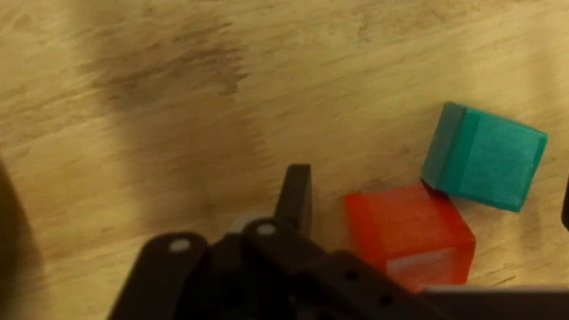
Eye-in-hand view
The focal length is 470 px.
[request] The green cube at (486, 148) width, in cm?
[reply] 4.1 centimeters
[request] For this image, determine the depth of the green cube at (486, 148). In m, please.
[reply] 0.174 meters
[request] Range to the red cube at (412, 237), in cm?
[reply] 16.5 centimeters
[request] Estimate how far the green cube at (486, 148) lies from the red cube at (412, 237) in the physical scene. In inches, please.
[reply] 1.7 inches
